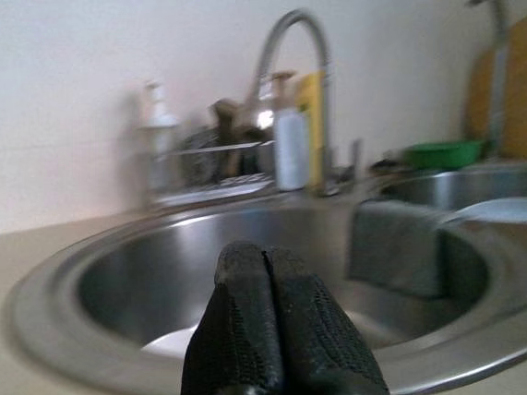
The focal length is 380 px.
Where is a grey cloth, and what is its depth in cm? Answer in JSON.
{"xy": [394, 239], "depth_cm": 44.8}
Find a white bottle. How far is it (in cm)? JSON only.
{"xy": [292, 147], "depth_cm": 61.2}
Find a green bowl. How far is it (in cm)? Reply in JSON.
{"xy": [451, 161], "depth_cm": 74.0}
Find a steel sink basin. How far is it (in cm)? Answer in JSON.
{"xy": [162, 277], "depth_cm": 48.3}
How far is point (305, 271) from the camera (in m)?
0.077
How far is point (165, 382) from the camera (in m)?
0.171
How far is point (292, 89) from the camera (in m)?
0.621
